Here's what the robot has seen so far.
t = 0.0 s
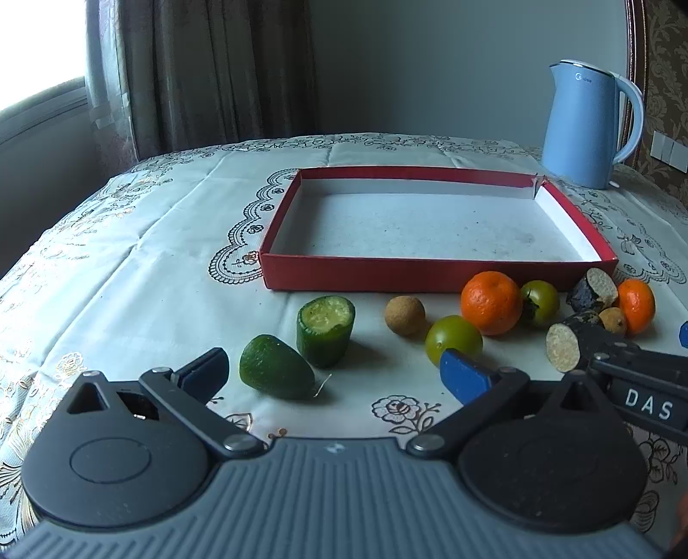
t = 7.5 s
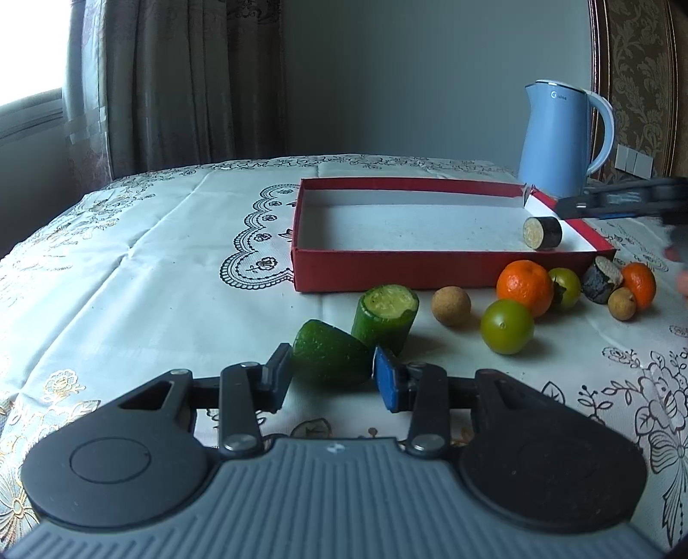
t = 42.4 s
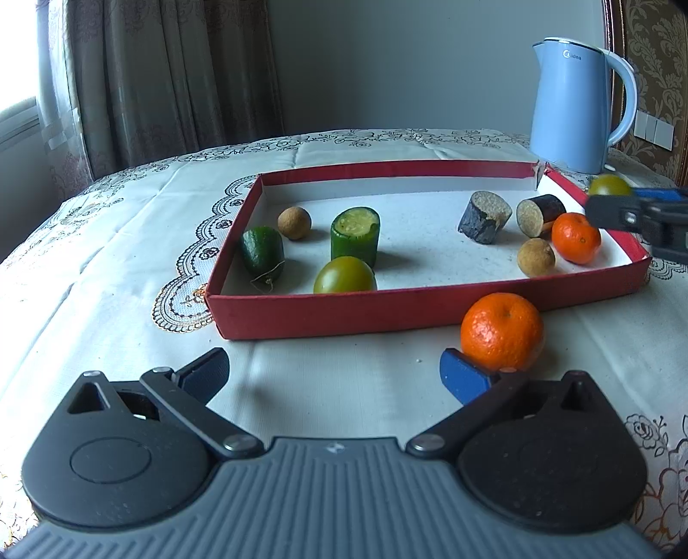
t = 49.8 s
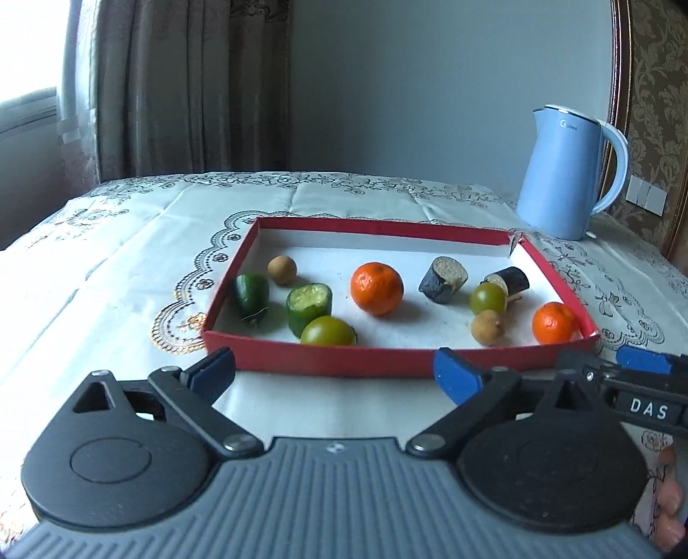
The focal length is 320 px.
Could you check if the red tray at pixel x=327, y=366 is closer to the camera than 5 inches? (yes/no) no
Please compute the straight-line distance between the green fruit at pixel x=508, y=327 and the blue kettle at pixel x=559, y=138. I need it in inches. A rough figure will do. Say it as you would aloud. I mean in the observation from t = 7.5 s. twenty-one inches
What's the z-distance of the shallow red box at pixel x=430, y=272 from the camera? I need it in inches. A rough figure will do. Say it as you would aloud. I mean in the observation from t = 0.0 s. nine inches
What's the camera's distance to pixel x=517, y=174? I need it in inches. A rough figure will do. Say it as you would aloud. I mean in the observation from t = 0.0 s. fourteen inches
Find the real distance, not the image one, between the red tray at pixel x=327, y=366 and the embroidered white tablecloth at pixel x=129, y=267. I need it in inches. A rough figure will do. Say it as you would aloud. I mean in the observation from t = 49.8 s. ten inches
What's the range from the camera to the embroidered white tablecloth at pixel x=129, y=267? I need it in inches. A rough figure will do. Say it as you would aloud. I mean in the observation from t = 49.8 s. twelve inches
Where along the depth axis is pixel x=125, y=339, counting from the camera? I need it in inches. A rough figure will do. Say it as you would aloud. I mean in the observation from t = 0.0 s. eight inches
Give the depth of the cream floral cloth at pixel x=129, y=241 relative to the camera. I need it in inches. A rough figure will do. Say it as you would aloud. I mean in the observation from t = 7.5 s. twelve inches
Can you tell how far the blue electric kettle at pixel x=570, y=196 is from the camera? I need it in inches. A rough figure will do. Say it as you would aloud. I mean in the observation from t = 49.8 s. seventeen inches
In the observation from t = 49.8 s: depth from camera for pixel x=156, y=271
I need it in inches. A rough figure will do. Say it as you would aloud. twelve inches
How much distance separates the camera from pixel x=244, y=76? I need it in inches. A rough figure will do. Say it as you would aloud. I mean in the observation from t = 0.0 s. thirty-four inches
